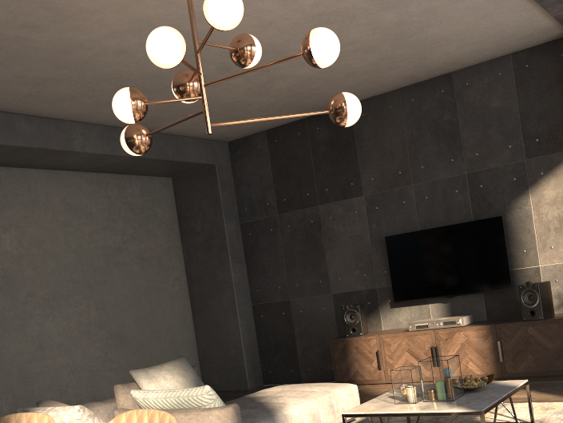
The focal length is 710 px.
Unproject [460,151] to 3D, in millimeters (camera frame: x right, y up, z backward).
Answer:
(1793, 590, -7226)

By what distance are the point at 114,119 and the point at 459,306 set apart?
3.95 metres

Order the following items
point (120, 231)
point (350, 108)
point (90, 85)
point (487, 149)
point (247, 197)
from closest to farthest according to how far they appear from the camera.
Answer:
1. point (350, 108)
2. point (90, 85)
3. point (487, 149)
4. point (120, 231)
5. point (247, 197)

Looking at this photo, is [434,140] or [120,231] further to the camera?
[120,231]

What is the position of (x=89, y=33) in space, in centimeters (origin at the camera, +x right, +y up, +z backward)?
(-130, 119, -497)

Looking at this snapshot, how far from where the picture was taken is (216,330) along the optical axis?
8.64m

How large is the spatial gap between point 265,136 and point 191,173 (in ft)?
3.46

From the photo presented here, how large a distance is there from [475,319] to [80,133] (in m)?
4.34

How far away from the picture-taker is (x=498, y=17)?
5921 mm

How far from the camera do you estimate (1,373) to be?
6.57 metres

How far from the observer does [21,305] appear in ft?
22.6

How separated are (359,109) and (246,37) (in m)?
0.78

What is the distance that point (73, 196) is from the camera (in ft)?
25.3

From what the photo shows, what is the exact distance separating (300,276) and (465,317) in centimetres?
221

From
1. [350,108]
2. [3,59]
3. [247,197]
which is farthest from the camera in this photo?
[247,197]

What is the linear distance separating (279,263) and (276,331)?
832mm

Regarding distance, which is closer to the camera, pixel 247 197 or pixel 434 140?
pixel 434 140

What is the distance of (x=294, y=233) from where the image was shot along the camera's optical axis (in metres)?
8.35

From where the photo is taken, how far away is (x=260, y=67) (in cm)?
378

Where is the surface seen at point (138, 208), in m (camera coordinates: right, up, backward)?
(-1.70, 0.03, -8.48)

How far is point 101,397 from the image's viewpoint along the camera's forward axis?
24.5ft

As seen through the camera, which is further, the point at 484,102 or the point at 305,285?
the point at 305,285

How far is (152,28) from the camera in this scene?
5.04 m
